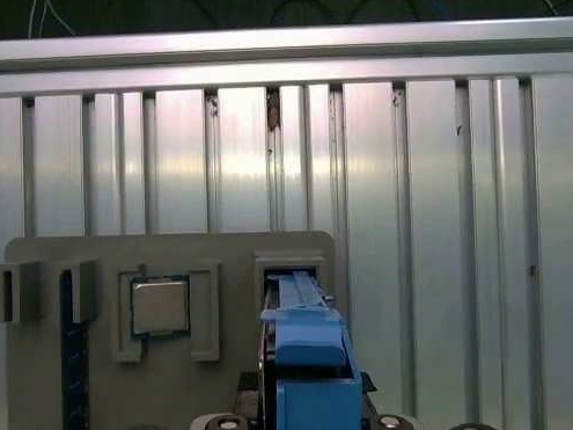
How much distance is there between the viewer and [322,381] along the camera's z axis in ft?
0.386

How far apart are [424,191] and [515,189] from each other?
0.190 feet

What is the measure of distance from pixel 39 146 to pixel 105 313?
0.117 m

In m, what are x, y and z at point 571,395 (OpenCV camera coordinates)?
(0.178, 0.113, 0.291)

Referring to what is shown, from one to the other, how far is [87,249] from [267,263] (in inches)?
4.69

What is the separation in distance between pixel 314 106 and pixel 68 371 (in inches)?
8.56

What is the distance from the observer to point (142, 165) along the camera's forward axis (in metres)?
0.292

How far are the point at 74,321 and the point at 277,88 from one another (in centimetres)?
18.8

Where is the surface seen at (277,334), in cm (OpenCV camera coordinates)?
(-0.3, 3.3, 12.6)

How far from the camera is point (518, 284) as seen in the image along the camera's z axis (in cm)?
29.3

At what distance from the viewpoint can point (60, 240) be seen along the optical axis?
0.283 metres

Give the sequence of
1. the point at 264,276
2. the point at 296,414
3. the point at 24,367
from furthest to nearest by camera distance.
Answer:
the point at 24,367 > the point at 264,276 > the point at 296,414

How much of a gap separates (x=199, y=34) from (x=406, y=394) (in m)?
0.265

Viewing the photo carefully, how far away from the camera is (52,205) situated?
292 millimetres

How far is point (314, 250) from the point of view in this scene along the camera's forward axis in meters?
0.282

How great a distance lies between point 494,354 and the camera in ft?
0.956

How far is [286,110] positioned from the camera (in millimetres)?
294

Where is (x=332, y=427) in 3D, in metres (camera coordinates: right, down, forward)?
(0.012, 0.053, 0.115)

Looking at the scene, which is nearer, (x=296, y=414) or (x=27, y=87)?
(x=296, y=414)

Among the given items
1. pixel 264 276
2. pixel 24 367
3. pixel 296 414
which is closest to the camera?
pixel 296 414

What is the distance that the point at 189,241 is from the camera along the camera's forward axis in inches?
11.12

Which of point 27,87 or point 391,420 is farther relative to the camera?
point 27,87

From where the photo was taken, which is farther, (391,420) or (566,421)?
(566,421)
